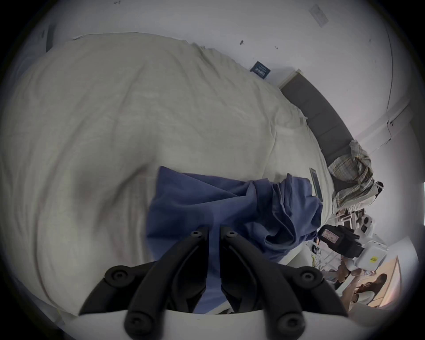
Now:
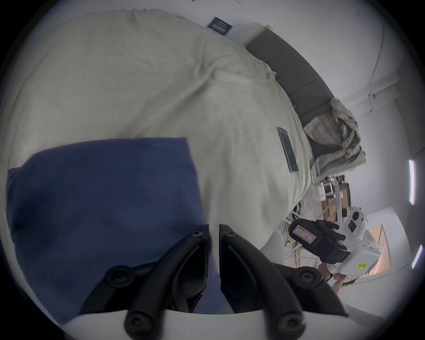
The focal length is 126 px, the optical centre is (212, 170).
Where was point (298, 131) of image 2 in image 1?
[323, 170]
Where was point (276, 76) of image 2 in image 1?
[307, 120]
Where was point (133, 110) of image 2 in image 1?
[248, 154]
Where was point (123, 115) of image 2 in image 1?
[245, 156]
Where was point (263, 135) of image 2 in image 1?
[302, 175]
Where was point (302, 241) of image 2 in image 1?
[328, 241]
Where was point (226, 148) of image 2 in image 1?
hidden
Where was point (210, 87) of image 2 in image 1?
[276, 141]
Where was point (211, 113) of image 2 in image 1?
[279, 160]
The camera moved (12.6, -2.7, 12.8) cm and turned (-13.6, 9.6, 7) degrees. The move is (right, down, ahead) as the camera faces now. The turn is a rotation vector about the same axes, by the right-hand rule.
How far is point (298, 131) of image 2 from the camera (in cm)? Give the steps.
Match in image 1: (323, 170)
Lens distortion: too large to triangulate
Depth ~ 50.0 cm
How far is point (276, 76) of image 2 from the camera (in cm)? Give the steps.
Match in image 1: (307, 120)
Lens distortion: too large to triangulate
Depth ~ 59.1 cm
